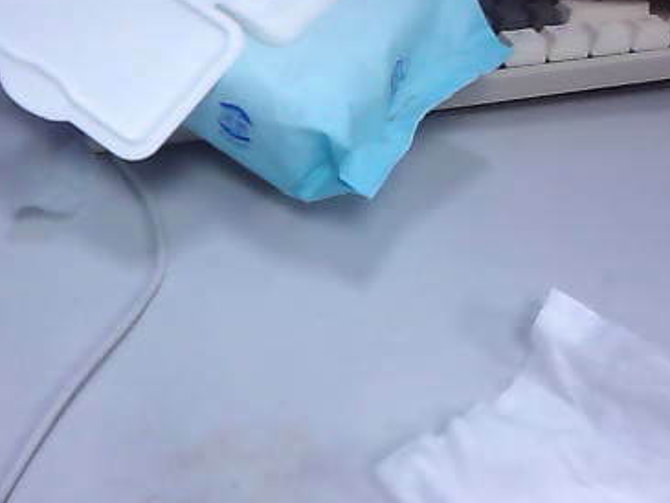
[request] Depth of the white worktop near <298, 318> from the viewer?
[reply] roughly 298 millimetres
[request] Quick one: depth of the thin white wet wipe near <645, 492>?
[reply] roughly 263 millimetres
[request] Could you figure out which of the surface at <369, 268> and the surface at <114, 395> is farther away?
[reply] the surface at <369, 268>
